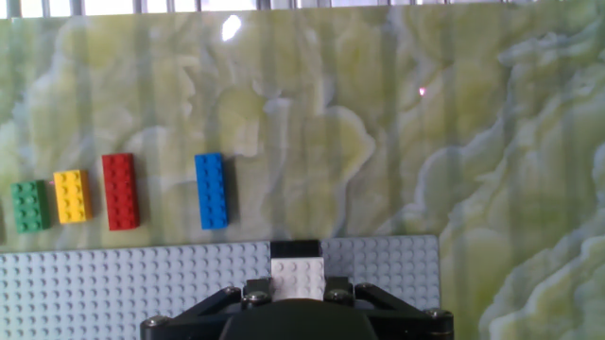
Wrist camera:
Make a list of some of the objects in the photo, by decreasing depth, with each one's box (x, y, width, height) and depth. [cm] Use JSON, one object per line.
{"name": "gray lego baseplate", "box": [0, 236, 440, 104], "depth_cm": 27.6}
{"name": "black lego brick", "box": [270, 240, 51, 19], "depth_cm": 27.6}
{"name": "blue lego brick", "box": [195, 153, 33, 77], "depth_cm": 27.2}
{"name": "yellow lego brick", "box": [54, 170, 39, 54], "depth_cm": 26.9}
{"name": "red lego brick", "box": [102, 153, 38, 77], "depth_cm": 26.9}
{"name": "green lego brick", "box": [10, 180, 40, 53], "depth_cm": 26.5}

